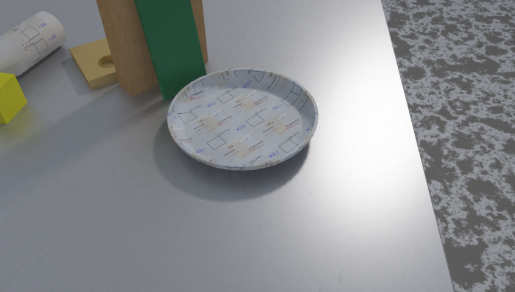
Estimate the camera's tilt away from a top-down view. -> 45°
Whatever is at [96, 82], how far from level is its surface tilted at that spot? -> 89°
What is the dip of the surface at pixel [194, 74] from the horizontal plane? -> 79°
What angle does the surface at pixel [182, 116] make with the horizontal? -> 34°
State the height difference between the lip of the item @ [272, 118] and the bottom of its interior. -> 16 millimetres
